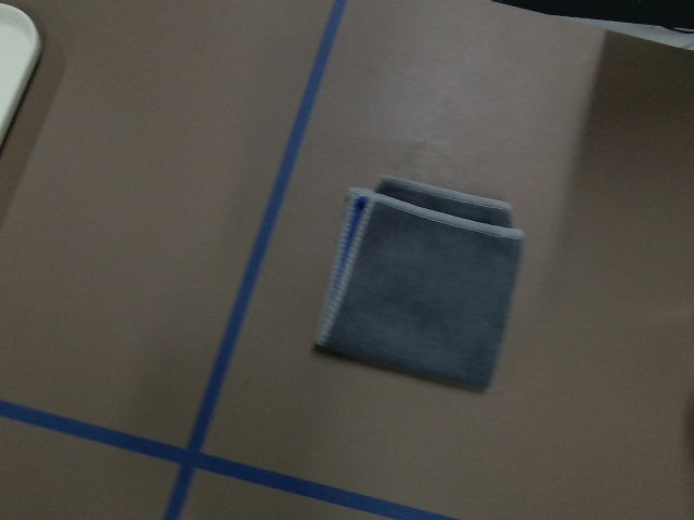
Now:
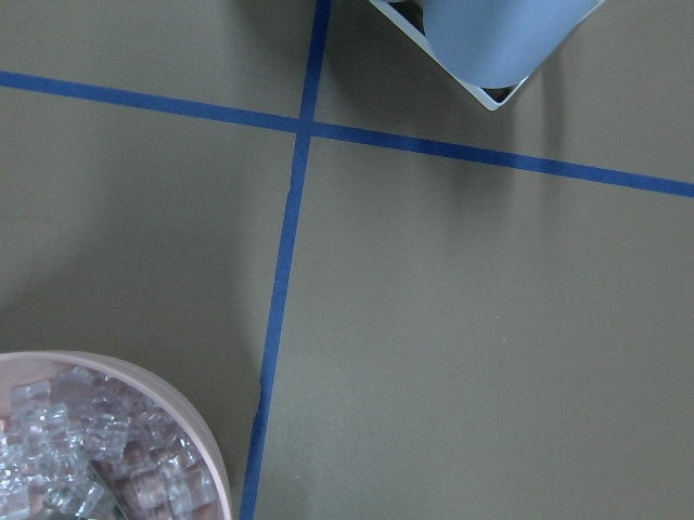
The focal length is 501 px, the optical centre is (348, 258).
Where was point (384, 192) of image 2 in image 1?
out of view
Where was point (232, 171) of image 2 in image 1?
out of view
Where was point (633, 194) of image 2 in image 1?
out of view
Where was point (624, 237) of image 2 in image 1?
out of view
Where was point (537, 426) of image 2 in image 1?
out of view
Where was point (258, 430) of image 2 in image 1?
out of view
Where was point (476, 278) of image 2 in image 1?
out of view
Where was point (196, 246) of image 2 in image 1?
out of view
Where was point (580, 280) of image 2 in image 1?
out of view
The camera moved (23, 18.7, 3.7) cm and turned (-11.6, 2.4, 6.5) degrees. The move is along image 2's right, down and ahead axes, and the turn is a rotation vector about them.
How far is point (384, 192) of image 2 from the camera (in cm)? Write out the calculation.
Match in image 1: out of view, so can't triangulate
Depth ≈ 35.4 cm
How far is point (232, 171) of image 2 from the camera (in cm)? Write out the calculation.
Match in image 1: out of view, so can't triangulate
Depth ≈ 34.8 cm
